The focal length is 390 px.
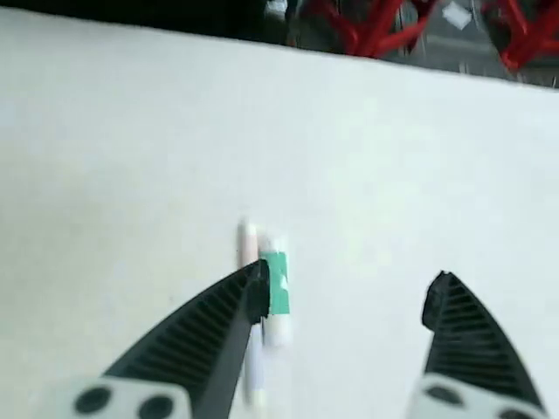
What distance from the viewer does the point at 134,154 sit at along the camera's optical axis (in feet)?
1.10

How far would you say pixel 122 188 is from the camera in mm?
323

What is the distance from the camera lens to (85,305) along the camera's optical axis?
0.29m

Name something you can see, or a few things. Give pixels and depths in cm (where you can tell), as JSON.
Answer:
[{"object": "white pen", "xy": [248, 244], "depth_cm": 32.8}, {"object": "green marker", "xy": [274, 284]}]

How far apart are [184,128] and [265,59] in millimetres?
116

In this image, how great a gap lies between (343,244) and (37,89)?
299 millimetres

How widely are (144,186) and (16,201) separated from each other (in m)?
0.09

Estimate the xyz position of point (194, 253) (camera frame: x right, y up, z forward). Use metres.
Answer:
(-0.075, -0.035, 0.318)

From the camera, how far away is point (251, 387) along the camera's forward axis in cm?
29.9

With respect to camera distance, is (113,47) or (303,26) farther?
(303,26)

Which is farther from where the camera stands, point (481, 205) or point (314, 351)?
point (481, 205)

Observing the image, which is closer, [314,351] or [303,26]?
[314,351]

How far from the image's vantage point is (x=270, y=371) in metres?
0.30

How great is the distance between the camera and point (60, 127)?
13.02 inches

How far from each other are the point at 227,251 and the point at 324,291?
0.293 ft

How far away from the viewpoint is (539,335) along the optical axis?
1.267 ft

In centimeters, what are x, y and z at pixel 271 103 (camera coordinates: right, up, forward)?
(-1.5, 10.4, 38.5)

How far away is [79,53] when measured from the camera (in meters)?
0.36
